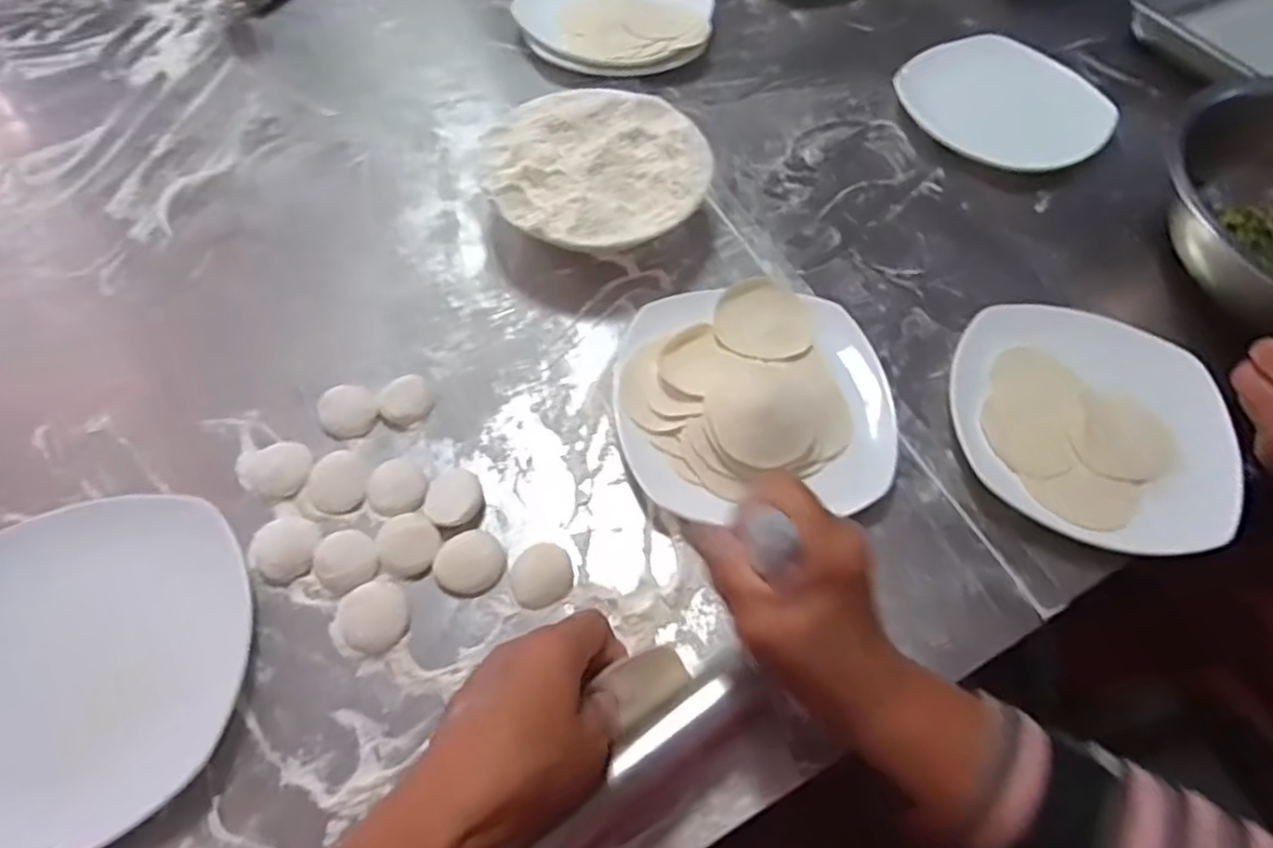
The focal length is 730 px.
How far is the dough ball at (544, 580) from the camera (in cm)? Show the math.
Edge pixels: (541, 542), (541, 610)
Real size: about 3.9 cm
Size in the image = 610 - 542 = 68 px
Depth = focal length * real size / size in the image = 730 * 3.9 / 68 = 41.9 cm
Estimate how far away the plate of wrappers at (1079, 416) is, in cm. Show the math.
Edge pixels: (954, 430), (1236, 430)
Real size: about 19.0 cm
Size in the image = 1236 - 954 = 282 px
Depth = focal length * real size / size in the image = 730 * 19.0 / 282 = 49.2 cm
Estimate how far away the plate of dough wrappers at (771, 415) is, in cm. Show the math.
Edge pixels: (610, 405), (894, 405)
Real size: about 18.9 cm
Size in the image = 894 - 610 = 284 px
Depth = focal length * real size / size in the image = 730 * 18.9 / 284 = 48.6 cm
